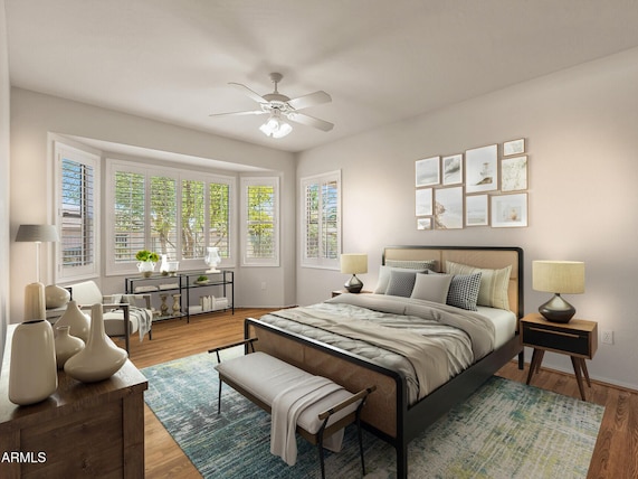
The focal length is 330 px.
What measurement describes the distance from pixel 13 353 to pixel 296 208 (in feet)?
17.2

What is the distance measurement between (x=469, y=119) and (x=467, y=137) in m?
0.20

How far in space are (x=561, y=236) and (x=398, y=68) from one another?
2.29 m

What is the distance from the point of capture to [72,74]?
331 cm

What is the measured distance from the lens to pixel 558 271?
2767mm

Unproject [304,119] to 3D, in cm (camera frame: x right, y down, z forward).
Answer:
(-15, -123, 337)

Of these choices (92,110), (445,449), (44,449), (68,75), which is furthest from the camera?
(92,110)

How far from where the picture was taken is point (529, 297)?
3432 millimetres

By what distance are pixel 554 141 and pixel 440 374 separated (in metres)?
2.64

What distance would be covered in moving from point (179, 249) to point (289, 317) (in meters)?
3.26

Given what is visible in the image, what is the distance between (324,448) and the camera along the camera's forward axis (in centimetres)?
204

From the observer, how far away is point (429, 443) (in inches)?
84.3

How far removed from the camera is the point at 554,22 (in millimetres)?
2485

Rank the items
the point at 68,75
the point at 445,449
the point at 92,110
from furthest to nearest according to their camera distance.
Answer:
the point at 92,110 → the point at 68,75 → the point at 445,449

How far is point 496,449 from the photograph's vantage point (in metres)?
2.09

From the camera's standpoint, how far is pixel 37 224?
12.0 ft

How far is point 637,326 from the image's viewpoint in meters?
2.82

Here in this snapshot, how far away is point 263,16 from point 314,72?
0.86 m

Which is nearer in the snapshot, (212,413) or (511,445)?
(511,445)

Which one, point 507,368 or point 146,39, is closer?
point 146,39

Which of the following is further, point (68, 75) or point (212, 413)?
point (68, 75)

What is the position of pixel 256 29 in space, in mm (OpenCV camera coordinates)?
(-486, -1633, 2572)

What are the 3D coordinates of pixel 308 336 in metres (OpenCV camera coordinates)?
(-0.08, 0.75, 2.56)
